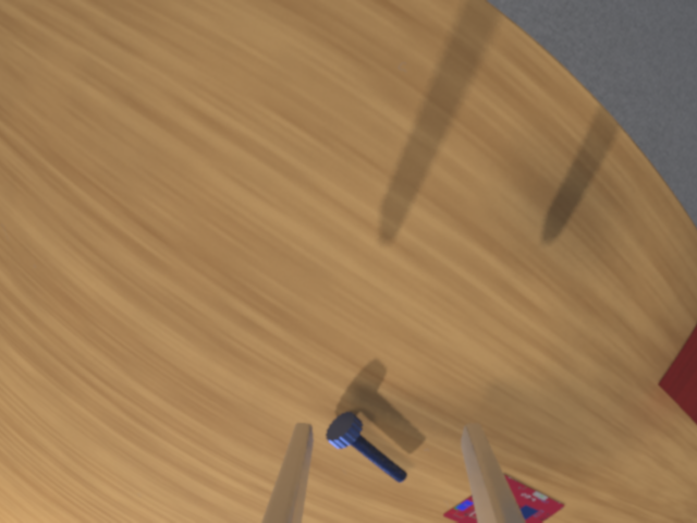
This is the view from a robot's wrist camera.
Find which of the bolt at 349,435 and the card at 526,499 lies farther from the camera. The card.
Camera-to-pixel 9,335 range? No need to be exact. 19 centimetres.
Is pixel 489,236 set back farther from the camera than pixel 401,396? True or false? False.
